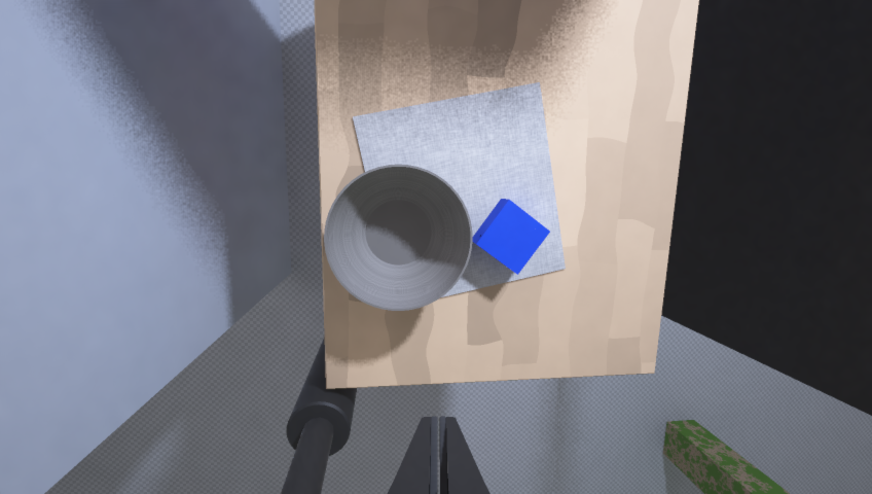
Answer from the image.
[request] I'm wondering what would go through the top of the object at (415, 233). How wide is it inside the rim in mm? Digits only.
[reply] 174
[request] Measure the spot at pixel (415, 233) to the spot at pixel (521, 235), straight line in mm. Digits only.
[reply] 145
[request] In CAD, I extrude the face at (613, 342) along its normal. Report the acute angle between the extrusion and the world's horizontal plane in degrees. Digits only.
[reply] 90
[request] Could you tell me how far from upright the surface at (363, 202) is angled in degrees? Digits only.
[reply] 39
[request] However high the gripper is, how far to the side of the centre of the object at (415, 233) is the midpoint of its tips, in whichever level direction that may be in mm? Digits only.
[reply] 7
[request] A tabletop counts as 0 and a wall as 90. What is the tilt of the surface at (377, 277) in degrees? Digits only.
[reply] 52
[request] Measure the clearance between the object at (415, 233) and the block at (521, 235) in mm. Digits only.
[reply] 25
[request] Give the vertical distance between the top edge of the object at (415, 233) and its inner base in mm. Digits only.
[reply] 68
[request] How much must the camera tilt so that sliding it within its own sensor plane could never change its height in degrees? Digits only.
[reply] 12
